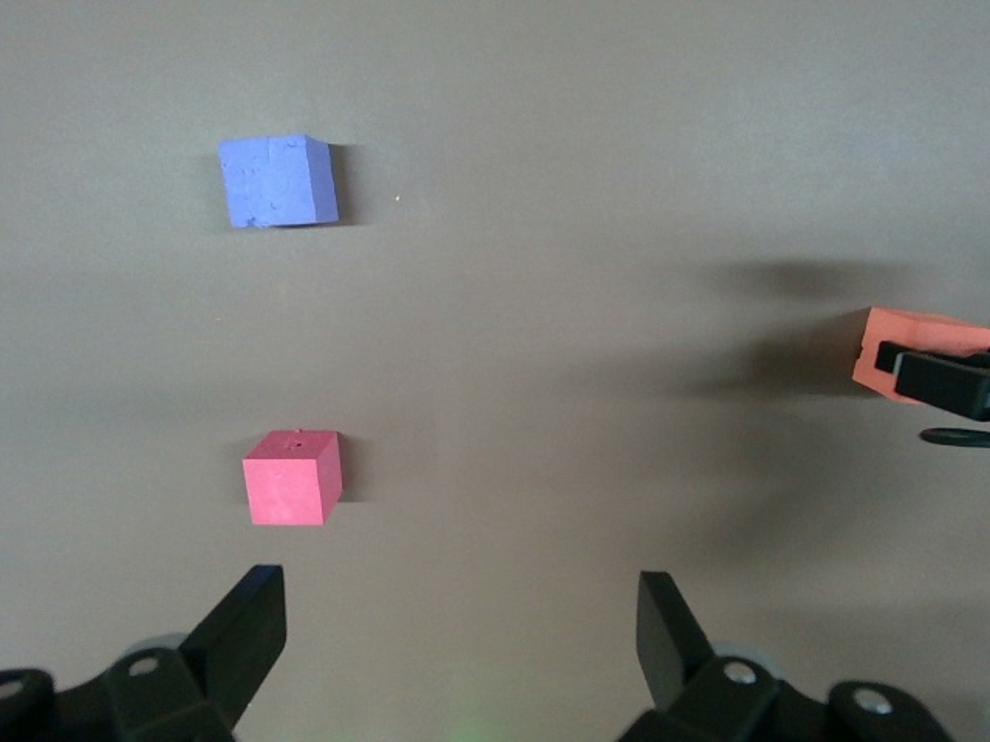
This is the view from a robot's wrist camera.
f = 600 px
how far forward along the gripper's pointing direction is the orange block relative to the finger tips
Approximately 27.9 cm.
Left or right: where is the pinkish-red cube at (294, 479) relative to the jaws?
Left!
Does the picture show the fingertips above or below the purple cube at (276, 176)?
In the picture, the fingertips are below the purple cube at (276, 176).
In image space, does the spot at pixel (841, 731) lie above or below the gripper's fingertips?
The spot at pixel (841, 731) appears below the gripper's fingertips in the photo.
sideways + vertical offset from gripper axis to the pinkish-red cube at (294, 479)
The gripper should go 15.5 cm to the left and 4.7 cm down.
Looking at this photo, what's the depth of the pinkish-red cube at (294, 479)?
The depth is 47.9 cm.
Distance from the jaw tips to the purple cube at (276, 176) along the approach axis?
I'd say 26.5 cm.
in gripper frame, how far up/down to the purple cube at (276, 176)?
The gripper's vertical error to the purple cube at (276, 176), expressed in its own frame, is 17.9 cm up.
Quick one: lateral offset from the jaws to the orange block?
32.7 cm to the right, more or less.
